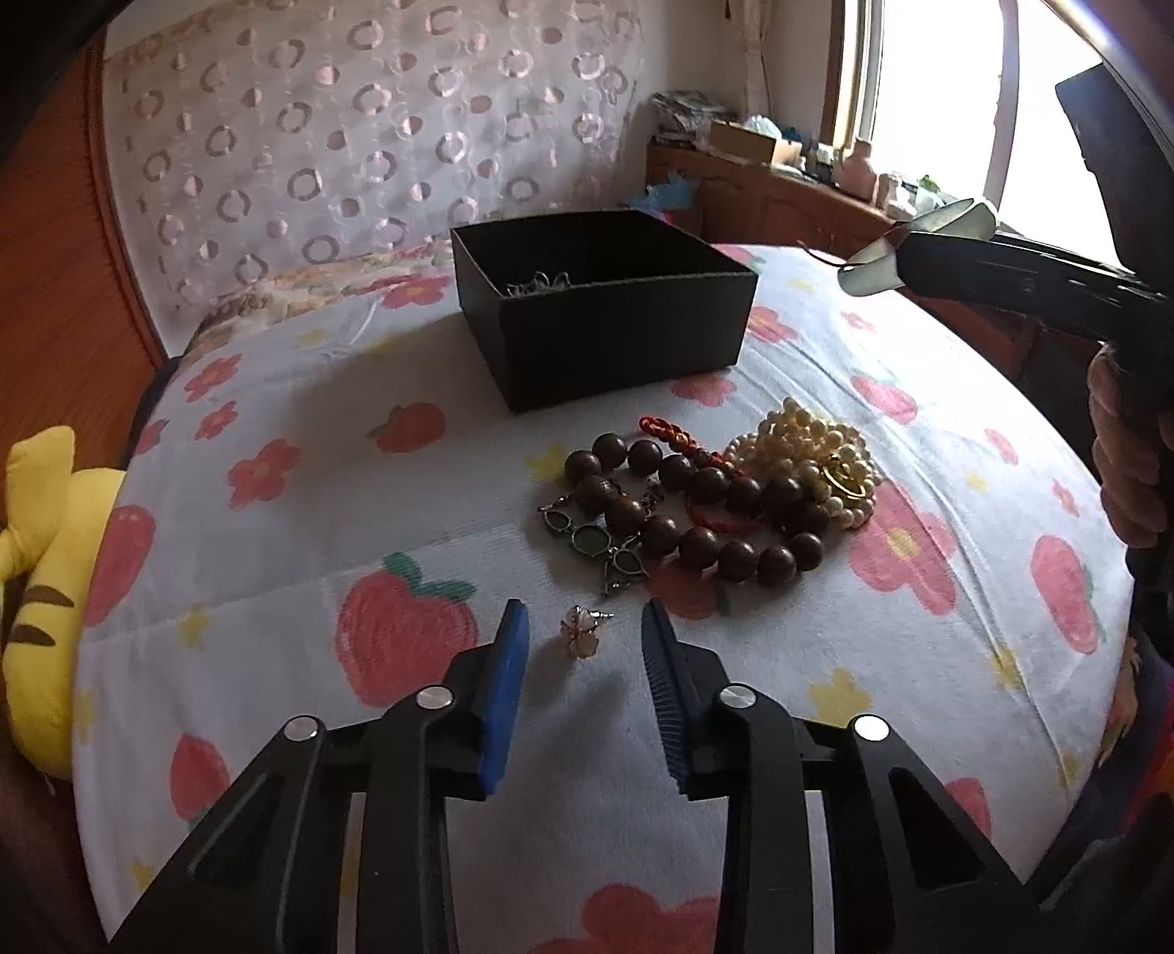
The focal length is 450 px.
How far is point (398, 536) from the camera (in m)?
0.15
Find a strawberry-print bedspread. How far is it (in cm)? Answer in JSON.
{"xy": [294, 514], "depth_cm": 15.9}
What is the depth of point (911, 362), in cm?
26.2
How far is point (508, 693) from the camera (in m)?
0.09
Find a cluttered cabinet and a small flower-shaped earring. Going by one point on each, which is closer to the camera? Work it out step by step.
Cluttered cabinet: at (767, 177), depth ~ 126.0 cm
Small flower-shaped earring: at (584, 632), depth ~ 12.5 cm
Compare the depths: 12.5 < 126.0
Answer: small flower-shaped earring
